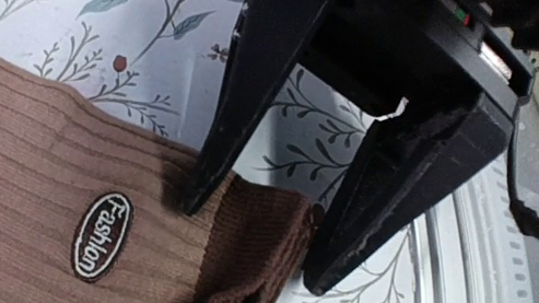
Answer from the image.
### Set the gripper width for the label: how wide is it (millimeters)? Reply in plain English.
It measures about 14 mm.

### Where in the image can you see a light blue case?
I don't see a light blue case.

